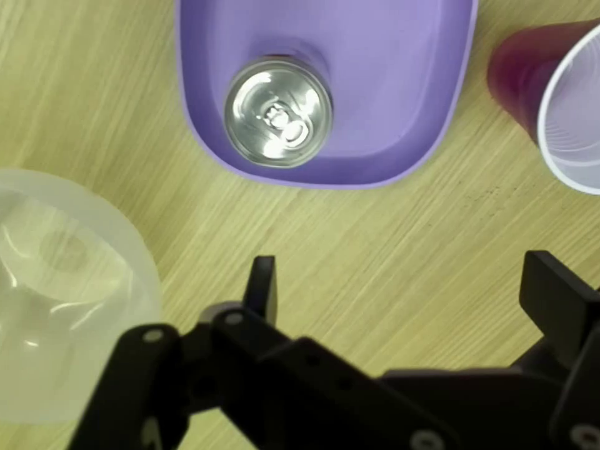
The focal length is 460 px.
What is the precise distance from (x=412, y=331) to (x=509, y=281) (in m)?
0.10

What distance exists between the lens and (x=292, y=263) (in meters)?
0.39

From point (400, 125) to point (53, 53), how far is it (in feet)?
0.81

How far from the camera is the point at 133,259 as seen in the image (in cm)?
31.3

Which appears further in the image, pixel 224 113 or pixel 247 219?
pixel 247 219

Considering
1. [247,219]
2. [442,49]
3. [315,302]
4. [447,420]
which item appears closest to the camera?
[447,420]

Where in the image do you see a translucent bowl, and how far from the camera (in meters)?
(35, 350), 0.383 meters

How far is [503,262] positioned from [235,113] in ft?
0.92

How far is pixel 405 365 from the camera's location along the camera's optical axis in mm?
444

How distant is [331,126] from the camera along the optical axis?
227mm

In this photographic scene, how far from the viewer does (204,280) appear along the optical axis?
0.40 meters

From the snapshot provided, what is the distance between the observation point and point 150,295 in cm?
33.6

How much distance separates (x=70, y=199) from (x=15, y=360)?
170mm

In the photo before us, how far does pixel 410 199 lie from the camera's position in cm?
36.6

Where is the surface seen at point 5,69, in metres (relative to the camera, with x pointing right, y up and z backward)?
(-0.204, 0.108, -0.324)

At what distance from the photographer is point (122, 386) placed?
0.305 feet

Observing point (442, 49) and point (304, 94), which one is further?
point (442, 49)

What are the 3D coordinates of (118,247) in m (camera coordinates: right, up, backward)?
(-0.117, -0.015, -0.300)
